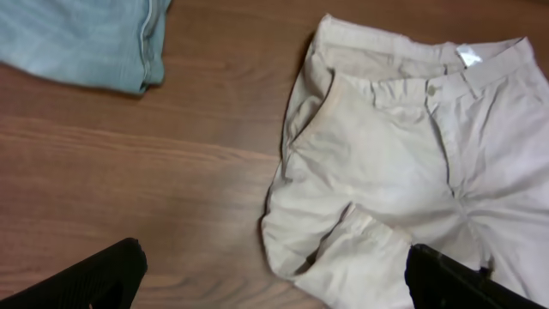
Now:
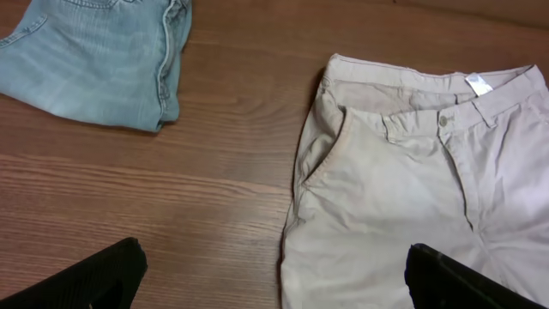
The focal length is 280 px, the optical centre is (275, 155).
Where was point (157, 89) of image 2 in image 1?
[140, 49]
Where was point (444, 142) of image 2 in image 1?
[431, 111]
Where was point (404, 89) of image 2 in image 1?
[395, 57]
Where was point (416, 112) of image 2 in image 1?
[405, 81]
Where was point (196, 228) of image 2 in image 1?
[183, 192]
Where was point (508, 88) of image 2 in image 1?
[497, 61]
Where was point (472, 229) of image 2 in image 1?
[453, 196]
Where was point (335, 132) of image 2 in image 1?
[324, 93]
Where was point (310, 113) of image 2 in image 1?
[299, 77]
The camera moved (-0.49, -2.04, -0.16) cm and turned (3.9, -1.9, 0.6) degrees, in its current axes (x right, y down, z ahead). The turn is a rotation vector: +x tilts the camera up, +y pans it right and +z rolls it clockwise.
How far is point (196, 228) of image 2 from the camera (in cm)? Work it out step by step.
Same point in image 1: (183, 192)
Lens distortion: small
With the camera's turn undone = (183, 192) rotated by (-3.9, 1.9, -0.6) degrees = (193, 212)
Parallax in y = 212 − 228 = -16 px
Pixels from centre = 212 − 155 = 57 px
Depth = (focal length × move down − pixels from centre × move ahead) / parallax = (280 × (-2.04) − 57 × (-0.16)) / (-16) = (-571.2 − (-9.12)) / (-16) = -562.08 / (-16) = 35.1 cm
